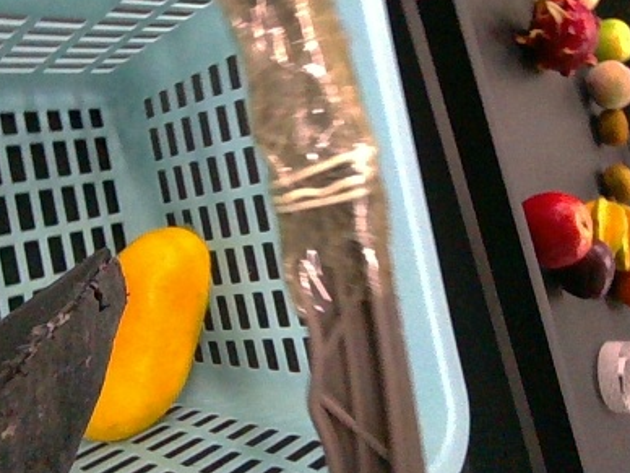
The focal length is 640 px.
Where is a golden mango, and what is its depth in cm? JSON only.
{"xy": [150, 330], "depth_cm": 33.8}
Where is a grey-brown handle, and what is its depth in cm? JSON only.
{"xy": [296, 132], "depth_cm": 9.1}
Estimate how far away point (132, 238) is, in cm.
40.0
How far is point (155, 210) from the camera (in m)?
0.404
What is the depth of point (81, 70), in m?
0.374
